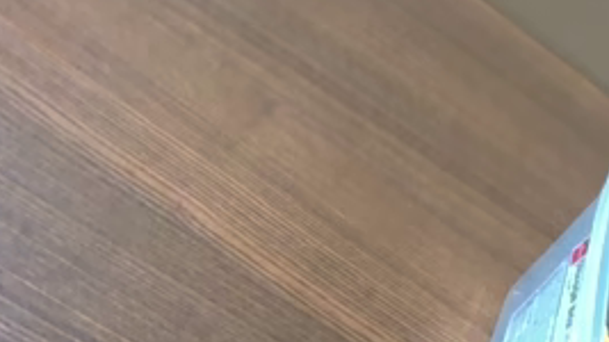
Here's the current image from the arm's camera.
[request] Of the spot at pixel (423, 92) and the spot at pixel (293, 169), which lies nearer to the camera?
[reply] The spot at pixel (293, 169) is the nearer one.
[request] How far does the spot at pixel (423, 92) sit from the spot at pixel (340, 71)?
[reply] That's roughly 6.1 centimetres.
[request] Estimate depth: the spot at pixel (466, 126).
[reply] About 46.2 centimetres.
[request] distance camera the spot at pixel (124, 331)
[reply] About 27.1 centimetres.
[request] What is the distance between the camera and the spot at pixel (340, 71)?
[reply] About 43.7 centimetres from the camera.
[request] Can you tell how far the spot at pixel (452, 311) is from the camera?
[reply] It's about 34.8 centimetres away.
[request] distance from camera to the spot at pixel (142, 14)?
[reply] Roughly 38.7 centimetres.
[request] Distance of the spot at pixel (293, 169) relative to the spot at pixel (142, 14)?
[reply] It comes to 11.0 centimetres.
